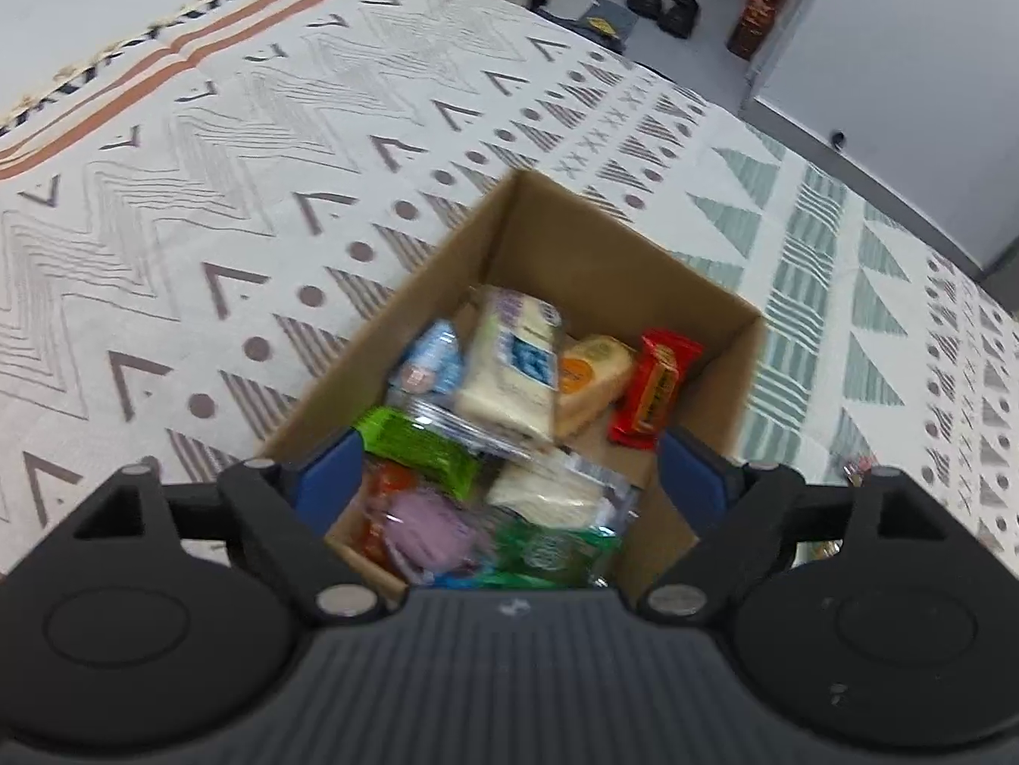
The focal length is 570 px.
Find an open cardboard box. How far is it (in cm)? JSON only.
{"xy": [580, 249], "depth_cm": 29.9}
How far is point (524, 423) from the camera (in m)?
0.229
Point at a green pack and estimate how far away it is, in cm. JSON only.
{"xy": [417, 444], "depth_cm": 25.1}
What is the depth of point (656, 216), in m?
0.443
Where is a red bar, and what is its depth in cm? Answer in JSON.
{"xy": [651, 390], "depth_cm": 29.2}
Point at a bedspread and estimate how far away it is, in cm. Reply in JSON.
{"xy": [217, 174], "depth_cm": 36.2}
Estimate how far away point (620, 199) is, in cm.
44.6
